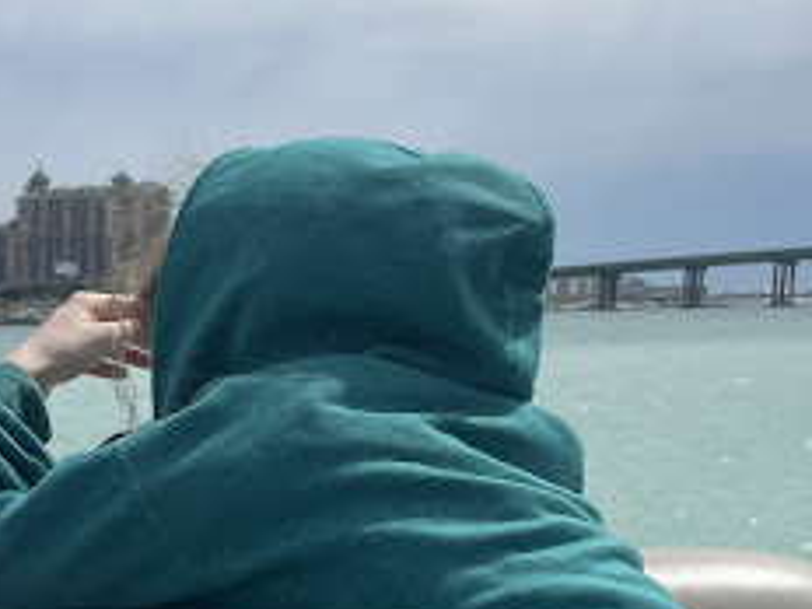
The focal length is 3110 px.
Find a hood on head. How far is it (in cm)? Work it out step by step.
Position in the image: (351, 267)
Opposite edges: (162, 274), (547, 257)
Size in pixels = √((547 − 162)² + (274 − 257)²) = 385 px
Real size ≈ 28.0 cm
Depth = focal length × real size / size in pixels = 3110 × 28.0 / 385 = 226.2 cm
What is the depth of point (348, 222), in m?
2.238
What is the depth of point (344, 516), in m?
2.145
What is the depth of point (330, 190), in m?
2.246
